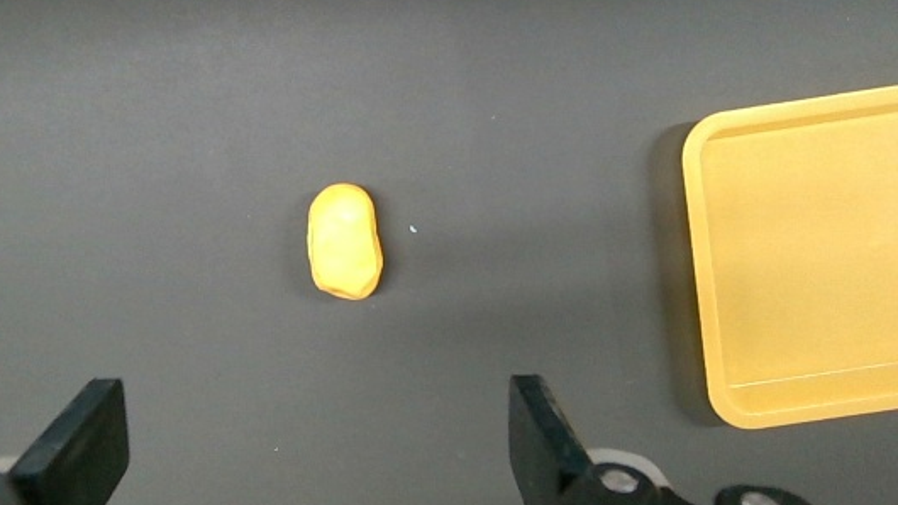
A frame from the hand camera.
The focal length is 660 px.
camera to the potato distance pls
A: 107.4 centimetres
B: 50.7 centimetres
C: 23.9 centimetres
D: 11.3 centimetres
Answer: B
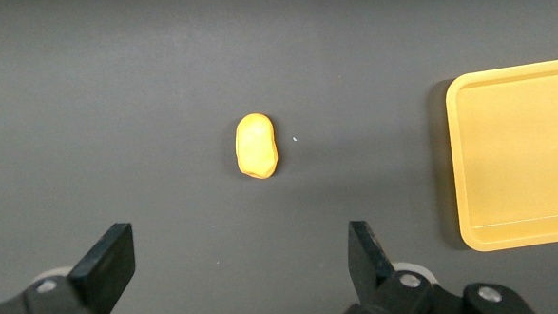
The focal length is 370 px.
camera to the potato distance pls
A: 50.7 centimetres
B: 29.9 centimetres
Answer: A
